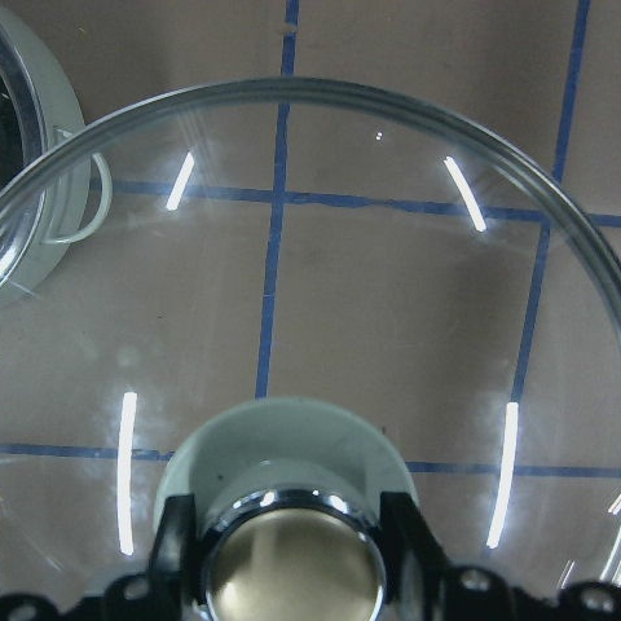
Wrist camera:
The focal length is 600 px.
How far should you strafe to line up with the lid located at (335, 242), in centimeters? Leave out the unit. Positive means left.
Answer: -6.7
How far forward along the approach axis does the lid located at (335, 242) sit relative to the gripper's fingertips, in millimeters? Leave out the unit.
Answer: 367
